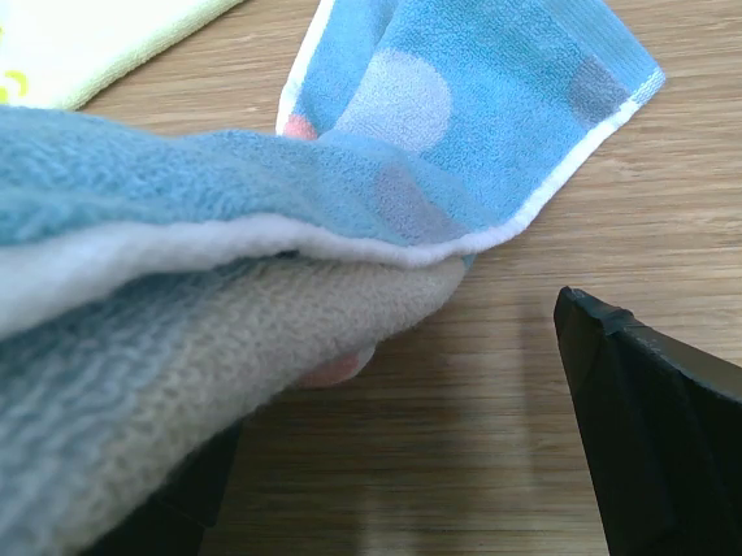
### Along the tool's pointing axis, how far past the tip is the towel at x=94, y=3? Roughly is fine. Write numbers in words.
One hundred seventy-seven millimetres

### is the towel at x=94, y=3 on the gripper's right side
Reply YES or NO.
NO

